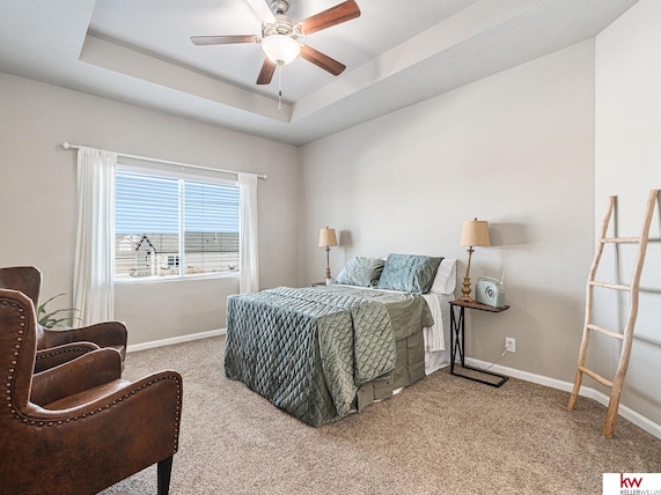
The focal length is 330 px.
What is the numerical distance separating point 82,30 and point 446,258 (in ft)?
11.6

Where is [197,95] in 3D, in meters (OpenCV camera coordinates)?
(-1.35, -1.54, 3.31)

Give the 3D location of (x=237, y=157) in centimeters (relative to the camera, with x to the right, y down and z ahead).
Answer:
(-125, -120, 441)

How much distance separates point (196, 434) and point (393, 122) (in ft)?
11.7

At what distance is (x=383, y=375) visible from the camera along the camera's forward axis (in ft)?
8.11

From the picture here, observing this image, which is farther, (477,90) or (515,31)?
(477,90)

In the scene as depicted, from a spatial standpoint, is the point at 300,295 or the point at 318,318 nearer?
the point at 318,318

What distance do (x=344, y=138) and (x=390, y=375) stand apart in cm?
313

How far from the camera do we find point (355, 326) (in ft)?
7.60

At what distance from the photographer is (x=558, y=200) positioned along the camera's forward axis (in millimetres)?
2739

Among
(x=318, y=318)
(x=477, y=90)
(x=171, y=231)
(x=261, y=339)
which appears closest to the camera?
(x=318, y=318)

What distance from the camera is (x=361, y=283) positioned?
3.58 m

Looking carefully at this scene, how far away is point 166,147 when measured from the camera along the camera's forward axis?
3.79 metres

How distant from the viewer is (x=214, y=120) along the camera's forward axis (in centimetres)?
399

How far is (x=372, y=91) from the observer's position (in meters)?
3.35

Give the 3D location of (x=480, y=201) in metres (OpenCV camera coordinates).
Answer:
(1.40, -0.43, 3.19)

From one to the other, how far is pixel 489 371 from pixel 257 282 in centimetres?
290

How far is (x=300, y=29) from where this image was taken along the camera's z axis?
2183 mm

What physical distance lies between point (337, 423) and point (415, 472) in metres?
0.59

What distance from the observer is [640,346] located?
7.23 feet

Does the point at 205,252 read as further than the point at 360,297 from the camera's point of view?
Yes

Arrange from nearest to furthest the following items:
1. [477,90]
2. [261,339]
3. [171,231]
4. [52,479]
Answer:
[52,479] < [261,339] < [477,90] < [171,231]

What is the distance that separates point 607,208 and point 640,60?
0.94 m
